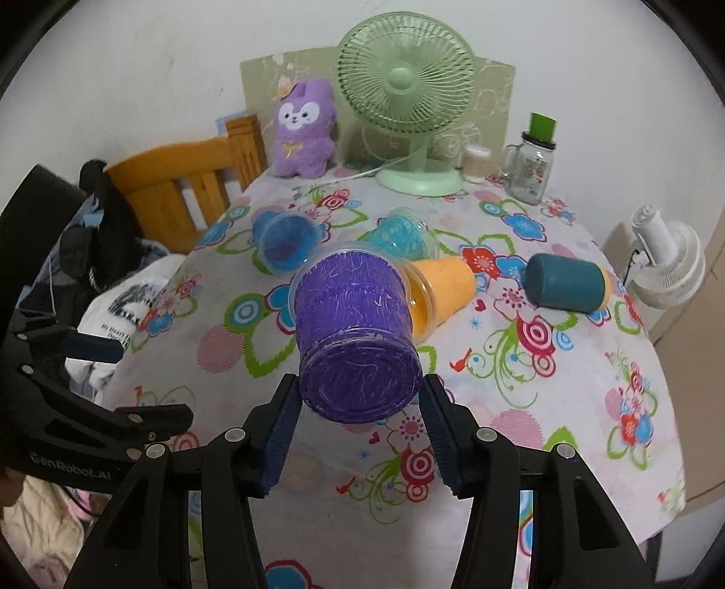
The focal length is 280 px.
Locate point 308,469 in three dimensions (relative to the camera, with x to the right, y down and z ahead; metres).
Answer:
(-0.039, 0.121, 0.185)

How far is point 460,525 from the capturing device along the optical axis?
0.15 m

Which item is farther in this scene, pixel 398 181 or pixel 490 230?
pixel 398 181

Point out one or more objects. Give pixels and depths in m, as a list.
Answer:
- purple cup (356, 340): 0.100 m
- green fan (408, 104): 0.313 m
- orange cup (442, 292): 0.222 m
- dark teal cup (568, 282): 0.248 m

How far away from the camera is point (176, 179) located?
61.1cm

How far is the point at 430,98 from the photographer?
0.968 feet

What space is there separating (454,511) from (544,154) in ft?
1.82

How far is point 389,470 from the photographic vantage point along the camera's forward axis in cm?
18.4

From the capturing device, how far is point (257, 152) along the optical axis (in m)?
0.54

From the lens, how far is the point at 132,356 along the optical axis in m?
0.25

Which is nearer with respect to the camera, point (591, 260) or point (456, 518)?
point (456, 518)

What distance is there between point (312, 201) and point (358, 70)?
23.8cm

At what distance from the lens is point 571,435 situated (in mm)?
181

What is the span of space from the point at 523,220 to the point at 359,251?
0.41 metres

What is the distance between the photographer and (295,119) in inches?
17.54

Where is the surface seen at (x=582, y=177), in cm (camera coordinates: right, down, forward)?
(56.9, -33.9, 48.5)

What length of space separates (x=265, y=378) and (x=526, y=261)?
14.07 inches

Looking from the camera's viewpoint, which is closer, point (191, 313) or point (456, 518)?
point (456, 518)
